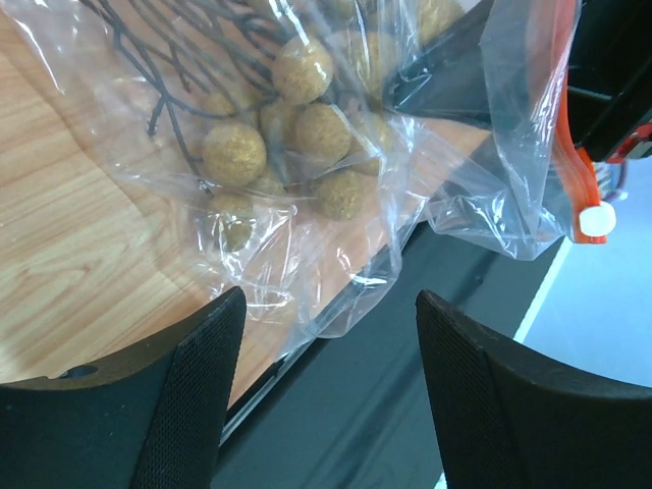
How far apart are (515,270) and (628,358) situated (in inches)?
9.04

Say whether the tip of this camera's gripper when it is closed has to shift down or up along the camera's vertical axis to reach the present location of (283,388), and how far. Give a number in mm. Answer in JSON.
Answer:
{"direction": "down", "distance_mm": 45}

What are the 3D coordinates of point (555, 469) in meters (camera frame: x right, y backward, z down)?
(0.034, -0.060, 0.034)

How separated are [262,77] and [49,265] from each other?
11.2 centimetres

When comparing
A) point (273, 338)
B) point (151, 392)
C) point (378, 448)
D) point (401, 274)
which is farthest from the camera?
point (401, 274)

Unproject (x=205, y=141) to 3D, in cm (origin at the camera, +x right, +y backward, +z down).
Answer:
(-5.4, -16.8, -4.5)

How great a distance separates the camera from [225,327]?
12.0 cm

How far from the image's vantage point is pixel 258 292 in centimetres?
17.8

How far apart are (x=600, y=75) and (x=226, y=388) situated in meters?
0.168

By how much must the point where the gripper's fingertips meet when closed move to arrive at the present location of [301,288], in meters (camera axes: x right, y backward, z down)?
(-0.014, -0.040, -0.001)

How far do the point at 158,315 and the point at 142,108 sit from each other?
83mm

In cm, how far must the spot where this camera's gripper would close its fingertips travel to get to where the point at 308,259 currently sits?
4.6

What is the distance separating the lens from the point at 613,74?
0.453 ft

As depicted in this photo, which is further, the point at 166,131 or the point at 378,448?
the point at 378,448

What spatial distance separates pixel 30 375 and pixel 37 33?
0.118 m

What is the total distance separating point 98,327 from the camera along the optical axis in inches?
5.57

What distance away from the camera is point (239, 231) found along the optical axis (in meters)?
0.174

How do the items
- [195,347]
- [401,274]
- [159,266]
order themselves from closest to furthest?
[195,347] < [159,266] < [401,274]

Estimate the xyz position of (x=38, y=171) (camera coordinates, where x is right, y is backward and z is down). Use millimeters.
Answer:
(-102, -135, -26)

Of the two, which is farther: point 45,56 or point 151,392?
point 45,56

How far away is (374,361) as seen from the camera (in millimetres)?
214

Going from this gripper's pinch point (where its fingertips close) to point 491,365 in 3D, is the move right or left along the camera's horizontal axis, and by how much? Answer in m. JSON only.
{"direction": "right", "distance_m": 0.034}

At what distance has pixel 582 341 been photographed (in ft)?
1.175

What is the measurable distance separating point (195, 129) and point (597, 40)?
0.153 m

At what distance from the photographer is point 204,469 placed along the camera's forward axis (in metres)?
0.102

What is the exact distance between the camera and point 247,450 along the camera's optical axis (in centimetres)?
17.0

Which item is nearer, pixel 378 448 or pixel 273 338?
pixel 273 338
